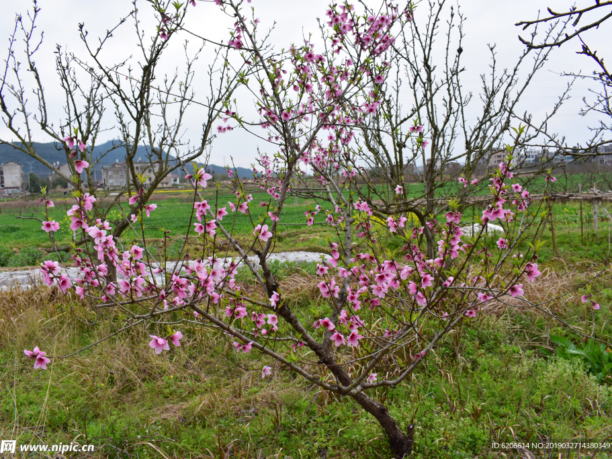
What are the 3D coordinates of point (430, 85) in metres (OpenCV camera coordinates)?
(1.71, -2.00, 4.88)

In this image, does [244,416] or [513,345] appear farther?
[513,345]

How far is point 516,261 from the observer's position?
2246 millimetres

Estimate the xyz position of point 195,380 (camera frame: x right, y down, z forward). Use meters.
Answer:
(-1.17, 1.60, 3.66)

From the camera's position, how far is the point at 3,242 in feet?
43.0

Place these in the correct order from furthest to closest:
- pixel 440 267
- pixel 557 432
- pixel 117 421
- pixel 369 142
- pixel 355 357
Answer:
1. pixel 369 142
2. pixel 355 357
3. pixel 117 421
4. pixel 557 432
5. pixel 440 267

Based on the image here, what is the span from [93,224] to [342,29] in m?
2.50

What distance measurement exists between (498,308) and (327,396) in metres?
2.63

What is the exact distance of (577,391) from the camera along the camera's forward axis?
294cm

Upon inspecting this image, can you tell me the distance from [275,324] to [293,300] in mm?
2823

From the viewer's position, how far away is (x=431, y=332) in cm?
409

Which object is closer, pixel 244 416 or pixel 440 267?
pixel 440 267

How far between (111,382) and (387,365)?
2.87m

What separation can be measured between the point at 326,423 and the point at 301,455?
0.46m

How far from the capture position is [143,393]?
344 cm

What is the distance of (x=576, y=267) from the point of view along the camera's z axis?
247 inches

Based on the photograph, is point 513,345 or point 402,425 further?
point 513,345

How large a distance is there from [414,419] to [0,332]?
5015 mm

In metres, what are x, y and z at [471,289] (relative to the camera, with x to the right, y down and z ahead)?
(0.89, 0.32, 1.90)

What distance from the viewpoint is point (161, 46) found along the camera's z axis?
12.1 feet

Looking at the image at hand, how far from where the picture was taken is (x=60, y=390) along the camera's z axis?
10.8 feet

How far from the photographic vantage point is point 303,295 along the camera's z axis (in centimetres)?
533

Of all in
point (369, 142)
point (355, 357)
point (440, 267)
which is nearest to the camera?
point (440, 267)
